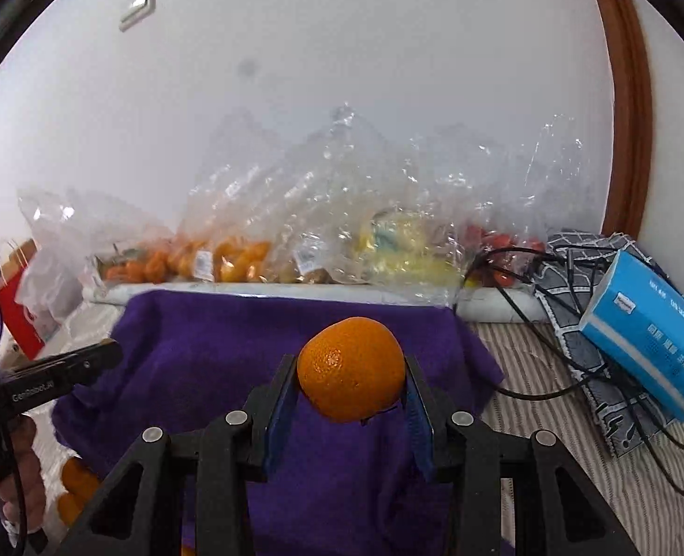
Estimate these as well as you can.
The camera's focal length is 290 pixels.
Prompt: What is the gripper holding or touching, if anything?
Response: An orange citrus fruit

Prompt: From this vantage point, how far off is the spot at pixel (439, 363)?
Response: 18.8 centimeters.

Prompt: which is nearer, the orange mandarin near (351, 370) or the spot at pixel (558, 104)
Response: The orange mandarin near (351, 370).

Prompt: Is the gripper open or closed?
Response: The gripper is partly open, with its fingers closed around a round fruit.

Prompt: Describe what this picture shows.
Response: A black two-fingered gripper holds an orange citrus fruit in front of a purple cloth, with clear plastic bags of produce lined up behind it and a blue box and black cables to the right.

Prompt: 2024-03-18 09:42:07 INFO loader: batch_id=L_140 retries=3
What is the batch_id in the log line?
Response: L_140

